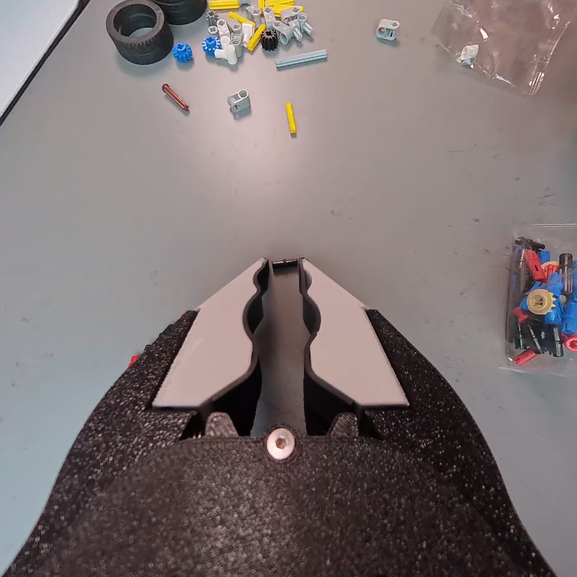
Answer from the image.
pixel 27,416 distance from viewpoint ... 14 cm
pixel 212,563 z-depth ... 4 cm
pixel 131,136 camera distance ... 17 cm
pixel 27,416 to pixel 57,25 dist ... 28 cm
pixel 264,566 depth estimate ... 4 cm
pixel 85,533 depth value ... 4 cm
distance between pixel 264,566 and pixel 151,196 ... 19 cm
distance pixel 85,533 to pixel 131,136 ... 21 cm
